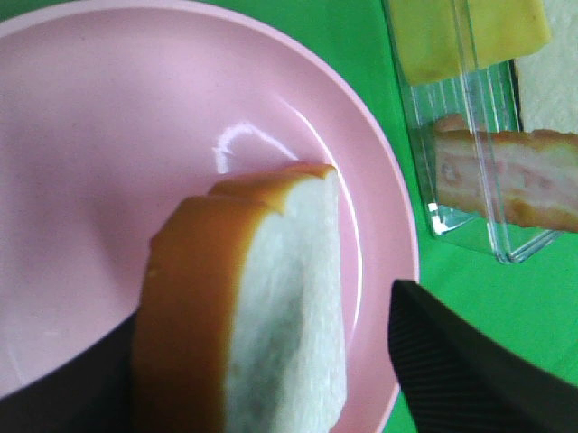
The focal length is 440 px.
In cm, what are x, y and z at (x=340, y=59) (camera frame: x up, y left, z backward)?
(6.8, -2.6, -22.1)

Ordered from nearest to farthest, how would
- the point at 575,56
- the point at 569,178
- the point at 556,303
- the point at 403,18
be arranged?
the point at 569,178 → the point at 403,18 → the point at 575,56 → the point at 556,303

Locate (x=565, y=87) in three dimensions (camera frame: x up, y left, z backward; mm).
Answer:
(65, -166, -268)

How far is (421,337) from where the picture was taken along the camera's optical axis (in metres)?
0.098

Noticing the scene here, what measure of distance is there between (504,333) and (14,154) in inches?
11.66

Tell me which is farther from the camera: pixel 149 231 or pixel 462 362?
pixel 149 231

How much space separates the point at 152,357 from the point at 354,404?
159 millimetres

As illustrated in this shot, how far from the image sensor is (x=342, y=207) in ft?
0.675

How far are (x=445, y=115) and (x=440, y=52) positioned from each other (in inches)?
1.24

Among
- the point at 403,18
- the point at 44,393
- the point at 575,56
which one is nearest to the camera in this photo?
the point at 44,393

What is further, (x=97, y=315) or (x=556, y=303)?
(x=556, y=303)

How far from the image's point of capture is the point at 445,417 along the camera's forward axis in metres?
0.086

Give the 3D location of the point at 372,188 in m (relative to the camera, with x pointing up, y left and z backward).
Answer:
(0.004, -0.039, -0.204)

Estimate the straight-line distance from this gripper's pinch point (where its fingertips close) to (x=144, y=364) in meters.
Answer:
0.054

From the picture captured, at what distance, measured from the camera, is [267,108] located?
18.3cm

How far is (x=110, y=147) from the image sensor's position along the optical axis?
158mm

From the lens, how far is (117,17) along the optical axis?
0.139 m

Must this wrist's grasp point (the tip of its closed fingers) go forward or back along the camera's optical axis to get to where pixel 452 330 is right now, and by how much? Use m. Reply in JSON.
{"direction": "back", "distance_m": 0.030}

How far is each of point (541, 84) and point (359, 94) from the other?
0.428ft

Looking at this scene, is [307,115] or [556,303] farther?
[556,303]

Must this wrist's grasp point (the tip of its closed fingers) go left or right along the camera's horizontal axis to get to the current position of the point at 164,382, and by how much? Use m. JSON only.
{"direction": "left", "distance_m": 0.019}

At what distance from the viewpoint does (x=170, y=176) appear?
0.170 metres

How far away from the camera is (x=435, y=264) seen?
26.1 centimetres

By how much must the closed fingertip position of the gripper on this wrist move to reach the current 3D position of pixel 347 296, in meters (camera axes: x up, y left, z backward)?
(-0.016, -0.029, -0.091)

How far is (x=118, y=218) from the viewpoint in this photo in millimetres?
161

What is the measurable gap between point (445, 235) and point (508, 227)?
3.7 cm

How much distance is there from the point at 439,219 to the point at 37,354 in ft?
0.658
